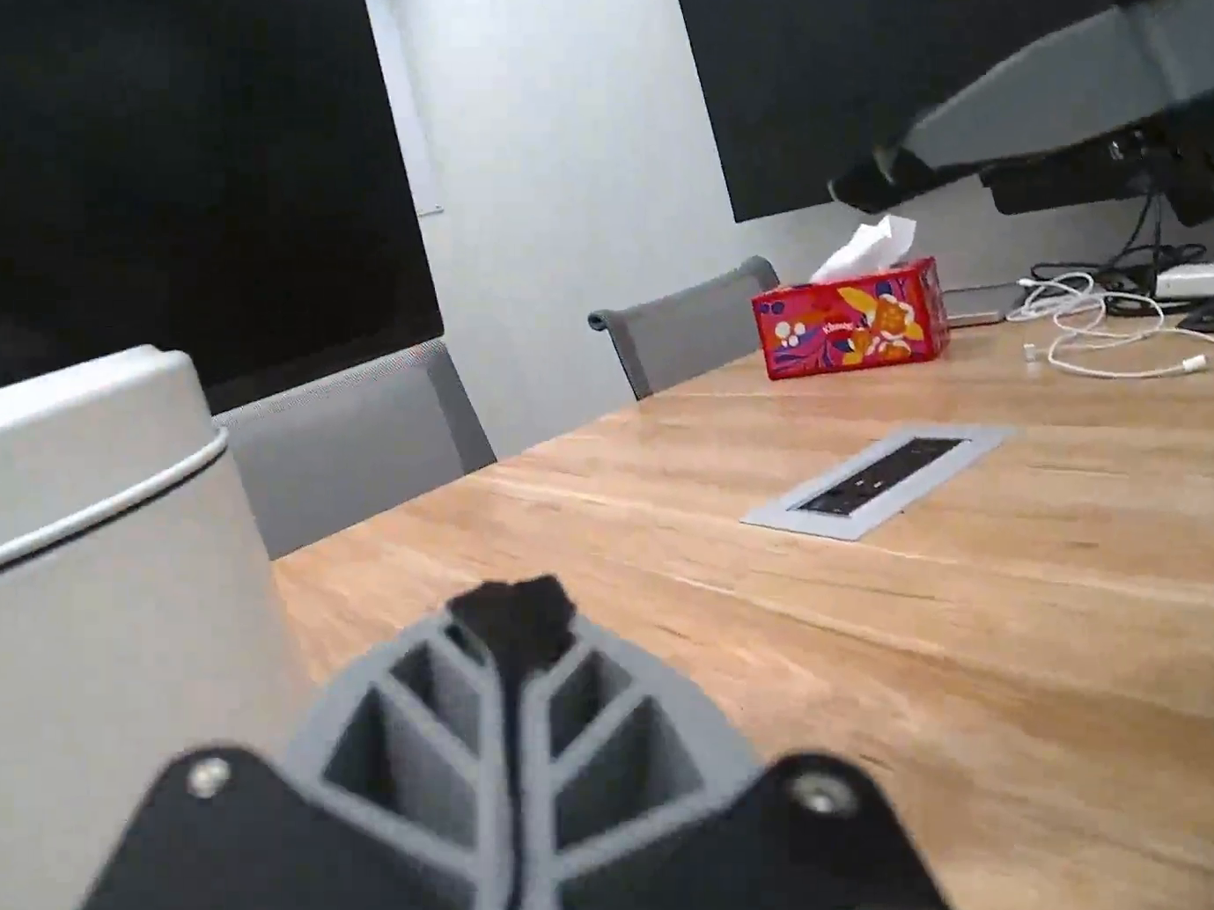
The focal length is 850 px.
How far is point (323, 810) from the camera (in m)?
0.074
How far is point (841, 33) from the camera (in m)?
1.430
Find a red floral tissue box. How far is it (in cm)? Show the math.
Location: (869, 320)
Endpoints: (760, 343), (943, 305)
Size in the image = √((943 − 760)² + (343 − 305)²) = 187 px
Physical size ≈ 24.2 cm
Depth = focal length × physical size / size in the image = 850 × 24.2 / 187 = 110.0 cm
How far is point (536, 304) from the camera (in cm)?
277.9
